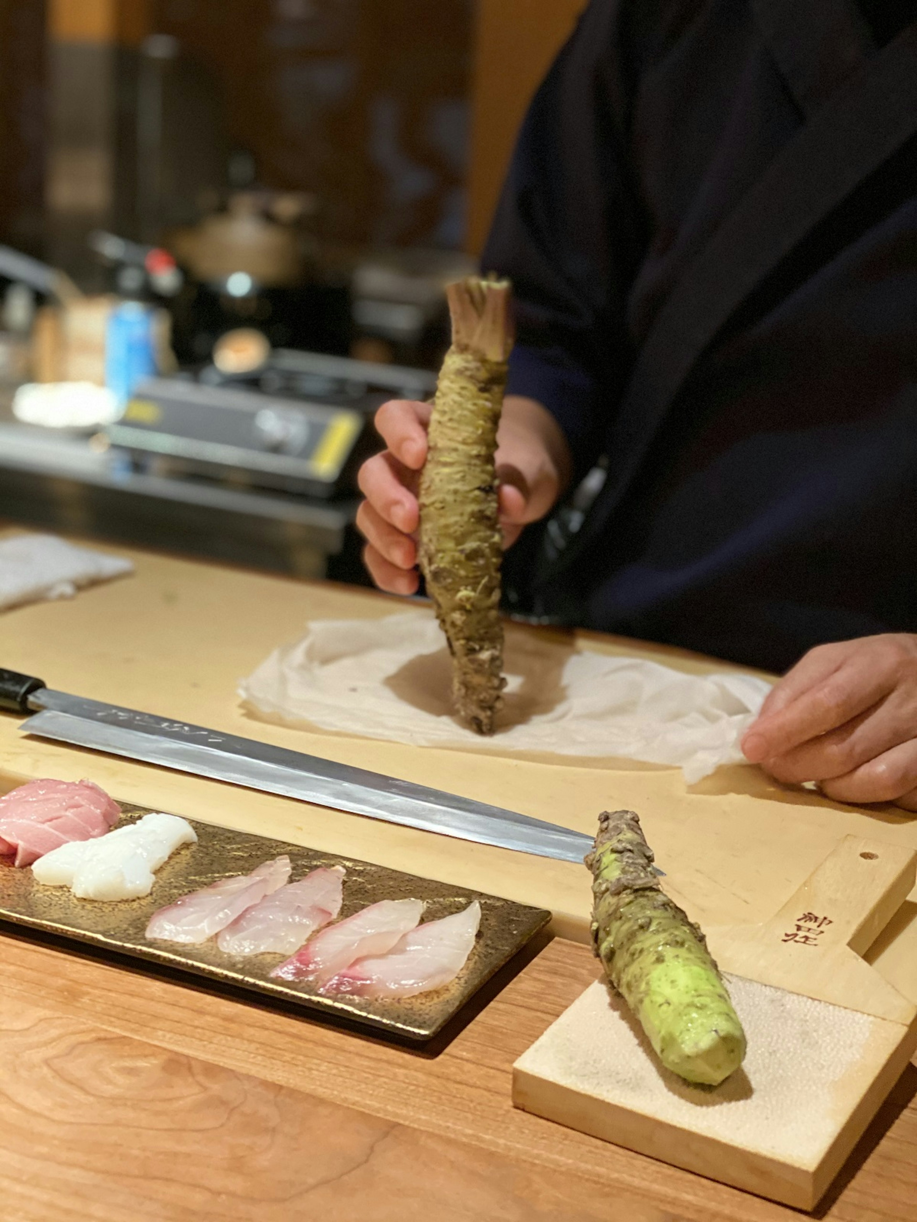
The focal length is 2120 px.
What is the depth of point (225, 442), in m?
1.852
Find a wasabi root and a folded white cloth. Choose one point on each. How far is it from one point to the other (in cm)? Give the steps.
Wasabi root: at (470, 497), depth ~ 111.3 cm
Folded white cloth: at (536, 704), depth ~ 118.6 cm
Difference in the image plane ~ 11.8 cm
Depth difference = 118.6 - 111.3 = 7.3 cm
Straight-line distance = sqrt(difference in the image plane**2 + depth difference**2) = sqrt(11.8**2 + 7.3**2) = 13.9 cm
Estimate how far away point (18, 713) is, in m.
1.115
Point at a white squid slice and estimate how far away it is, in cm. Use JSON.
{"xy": [115, 859], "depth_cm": 92.4}
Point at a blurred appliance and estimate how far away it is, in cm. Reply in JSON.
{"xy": [264, 423], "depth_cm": 183.6}
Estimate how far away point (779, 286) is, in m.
1.269
